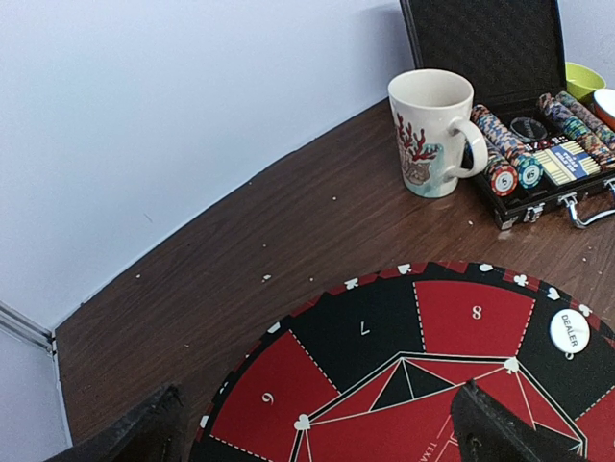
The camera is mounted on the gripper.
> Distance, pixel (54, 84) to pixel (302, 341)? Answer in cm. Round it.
roughly 41cm
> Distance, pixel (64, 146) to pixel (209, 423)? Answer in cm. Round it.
roughly 37cm
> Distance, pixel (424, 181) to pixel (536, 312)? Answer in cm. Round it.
roughly 20cm
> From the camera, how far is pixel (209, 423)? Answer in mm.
roughly 283mm
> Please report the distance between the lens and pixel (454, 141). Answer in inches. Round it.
roughly 12in
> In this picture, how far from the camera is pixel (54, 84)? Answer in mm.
roughly 261mm
